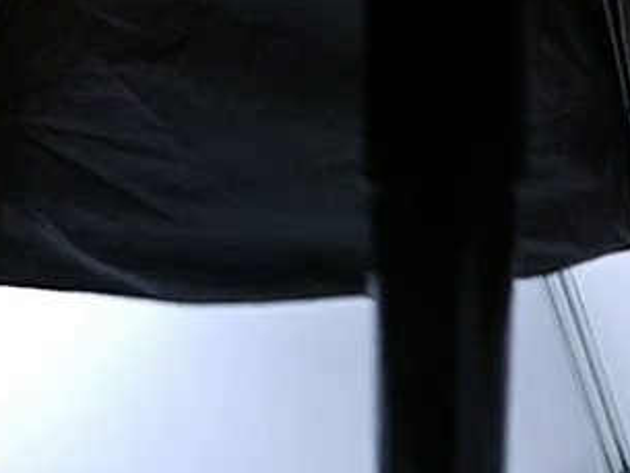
How far apart are the surface at (261,370) and the surface at (172,331) in real space, point to point? (in meters)
Answer:
Roughly 0.101 m.
Depth to the surface at (261,370), please. (in meters)
Answer:
Roughly 0.732 m.
The surface at (77,405) from the surface at (36,463), distance? (in meters)
Answer:
Roughly 0.073 m.
Depth reading at the surface at (44,350)? (in meters)
Answer:
Roughly 0.665 m.
Looking at this photo, what's the depth of the surface at (172,331)? (in meters)
Answer:
Roughly 0.707 m.
what is distance of the surface at (36,463) to the camera
(in meters)
Answer:
Roughly 0.646 m.
What's the distance from my viewpoint to the surface at (248,449)? (in meters)
Answer:
Roughly 0.716 m.
